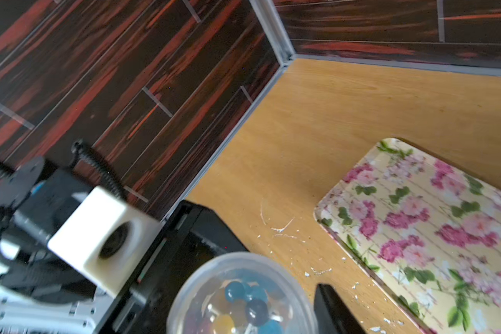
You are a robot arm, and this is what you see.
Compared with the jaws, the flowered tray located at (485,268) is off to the right.
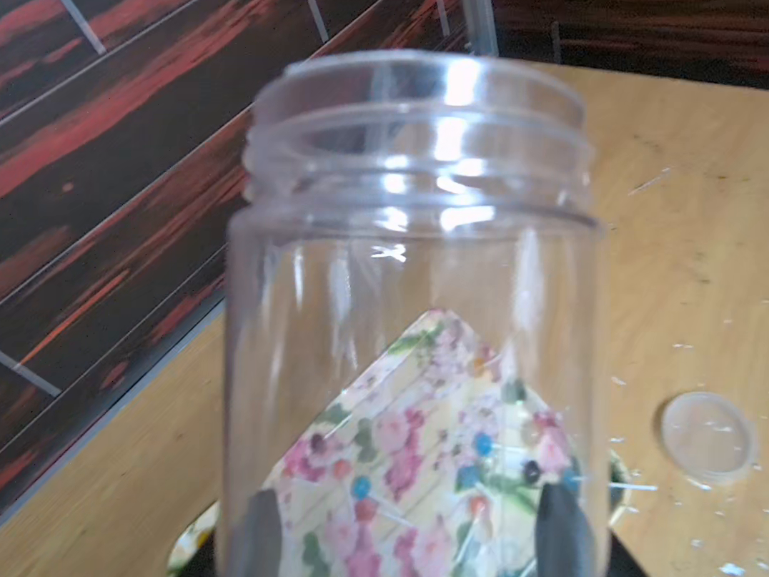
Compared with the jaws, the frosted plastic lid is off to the right.
